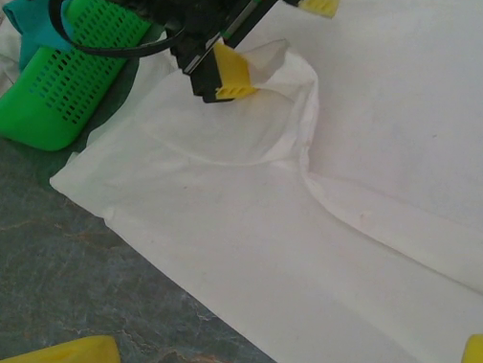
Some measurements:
How far should I advance the hand so its fingertips are level with the teal shirt seen at (32, 14)?

331 mm.

Need to align with the teal shirt seen at (32, 14): what's my horizontal and vertical correction?

Left by 245 mm, up by 87 mm.

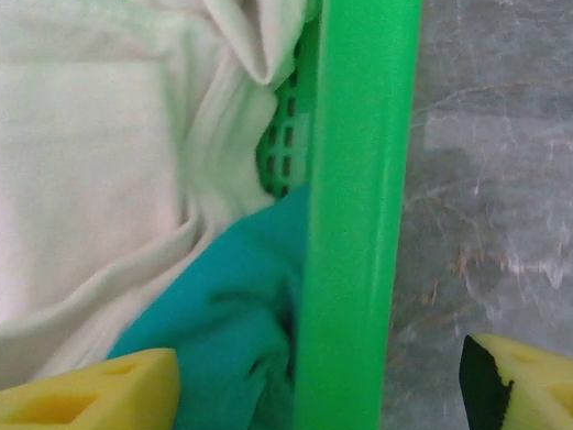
How far should I advance the hand so its fingertips are level with the cream t-shirts seen at (76, 153)?

42 mm.

Need to align with the cream t-shirts seen at (76, 153): what's my horizontal and vertical correction?

Left by 67 mm, up by 31 mm.

